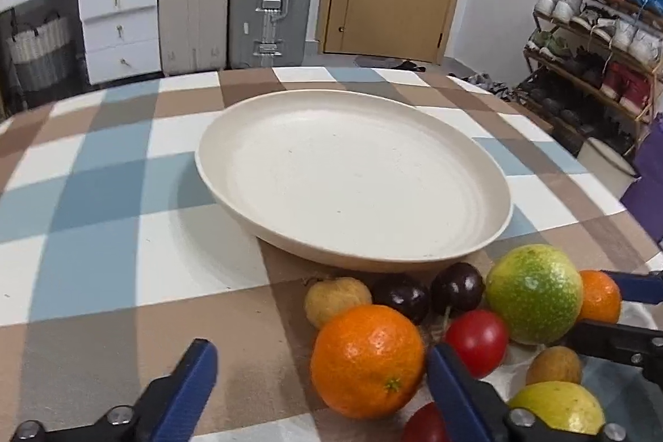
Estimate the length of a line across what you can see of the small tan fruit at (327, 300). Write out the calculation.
Physical span ≈ 2.8 cm
Edge pixels: (305, 312), (362, 283)
Span in the image = √((362 - 305)² + (312 - 283)²) = 64 px
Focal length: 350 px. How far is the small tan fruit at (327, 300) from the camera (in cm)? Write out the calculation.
Depth = focal length · physical span / span in the image = 350 · 2.8 / 64 = 15.3 cm
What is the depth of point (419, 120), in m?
0.28
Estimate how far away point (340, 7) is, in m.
1.82
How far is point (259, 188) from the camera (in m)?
0.23
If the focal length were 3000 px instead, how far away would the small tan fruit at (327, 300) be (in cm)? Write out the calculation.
Depth = focal length · physical span / span in the image = 3000 · 2.8 / 64 = 131.2 cm
